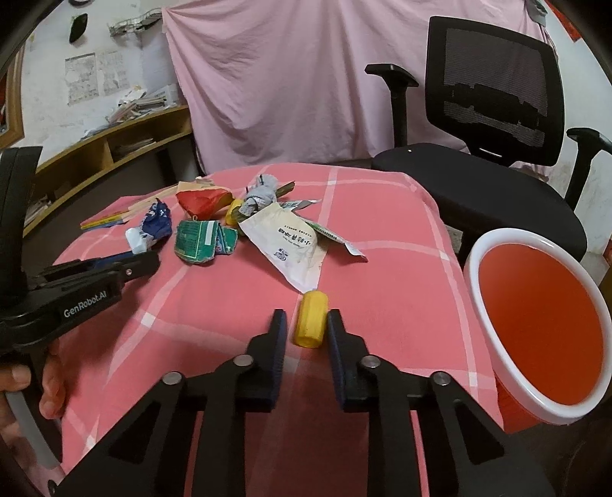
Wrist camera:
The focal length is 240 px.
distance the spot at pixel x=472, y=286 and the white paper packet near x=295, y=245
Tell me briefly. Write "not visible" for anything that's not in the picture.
approx 6.7 inches

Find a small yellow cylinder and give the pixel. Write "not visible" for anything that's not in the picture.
x=311, y=323

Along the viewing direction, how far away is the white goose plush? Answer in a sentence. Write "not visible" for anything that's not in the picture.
not visible

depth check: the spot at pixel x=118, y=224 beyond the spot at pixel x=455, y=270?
yes

